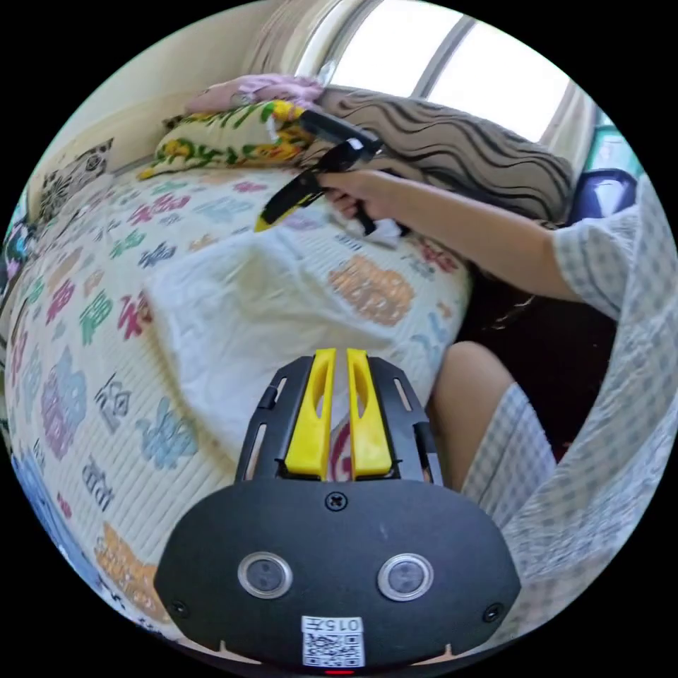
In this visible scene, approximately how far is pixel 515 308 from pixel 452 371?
34.1 cm

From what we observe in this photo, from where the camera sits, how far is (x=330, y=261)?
40.4 centimetres

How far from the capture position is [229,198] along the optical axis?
1.497 feet

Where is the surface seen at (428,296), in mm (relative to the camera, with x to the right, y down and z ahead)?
(214, -123, 456)

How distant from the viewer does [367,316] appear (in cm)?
34.9

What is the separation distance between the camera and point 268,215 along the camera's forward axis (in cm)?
25.3

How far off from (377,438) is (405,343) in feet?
0.941

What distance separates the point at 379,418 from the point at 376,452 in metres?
0.016

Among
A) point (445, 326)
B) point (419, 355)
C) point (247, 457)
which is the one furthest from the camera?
point (445, 326)

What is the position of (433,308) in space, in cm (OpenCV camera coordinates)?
(21.8, -8.8, 43.6)

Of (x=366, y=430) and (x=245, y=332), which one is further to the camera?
(x=245, y=332)

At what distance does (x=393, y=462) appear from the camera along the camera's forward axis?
0.062 metres

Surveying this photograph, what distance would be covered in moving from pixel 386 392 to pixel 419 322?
1.105ft

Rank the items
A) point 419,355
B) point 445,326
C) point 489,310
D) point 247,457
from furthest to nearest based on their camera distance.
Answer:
point 489,310, point 445,326, point 419,355, point 247,457

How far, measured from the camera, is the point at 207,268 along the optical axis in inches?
11.56

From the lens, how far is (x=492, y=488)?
0.184m

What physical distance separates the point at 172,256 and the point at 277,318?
28.2 cm

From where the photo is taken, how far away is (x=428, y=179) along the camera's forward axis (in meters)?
0.577

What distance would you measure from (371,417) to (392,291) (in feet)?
1.249

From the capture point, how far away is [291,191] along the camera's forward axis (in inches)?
9.06

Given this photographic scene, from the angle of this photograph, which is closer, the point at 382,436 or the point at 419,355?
the point at 382,436

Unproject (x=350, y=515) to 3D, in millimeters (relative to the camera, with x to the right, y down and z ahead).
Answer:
(2, 45, 42)
